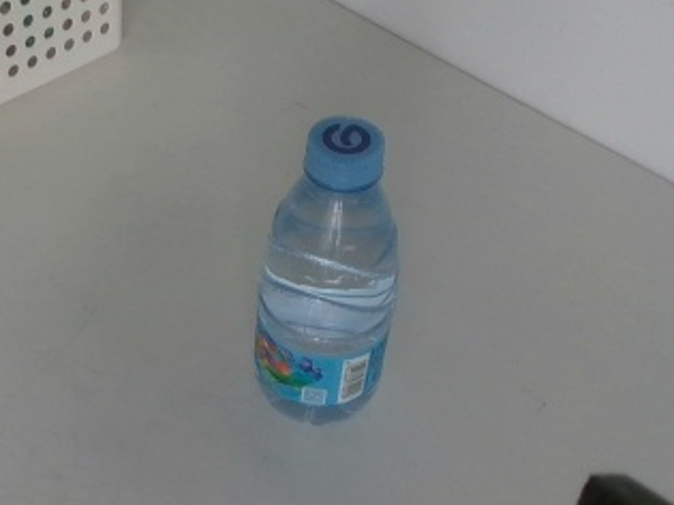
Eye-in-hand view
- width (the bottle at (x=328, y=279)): 6 cm
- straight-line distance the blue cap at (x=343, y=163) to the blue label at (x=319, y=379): 12 cm
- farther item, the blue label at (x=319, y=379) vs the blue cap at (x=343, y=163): The blue label
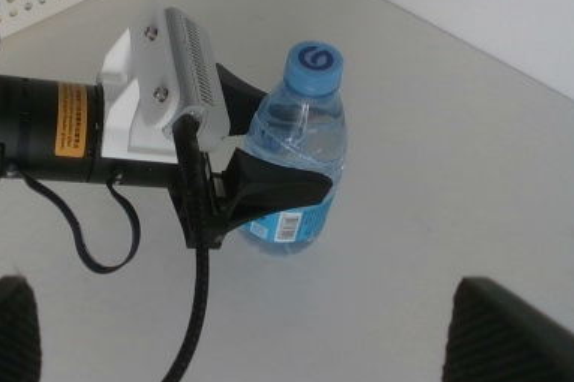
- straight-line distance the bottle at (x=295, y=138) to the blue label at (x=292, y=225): 7 cm
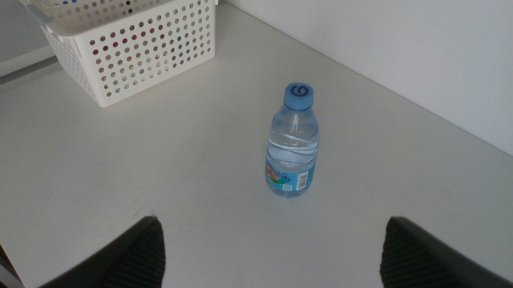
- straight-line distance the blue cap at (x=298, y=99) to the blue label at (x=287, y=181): 12 cm
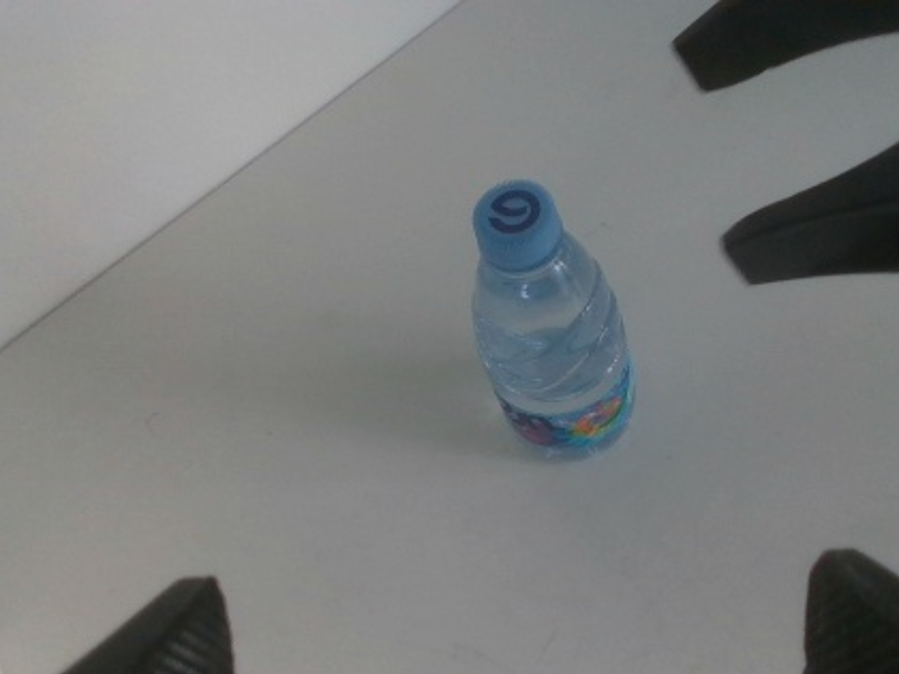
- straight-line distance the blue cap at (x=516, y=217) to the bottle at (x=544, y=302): 4 cm
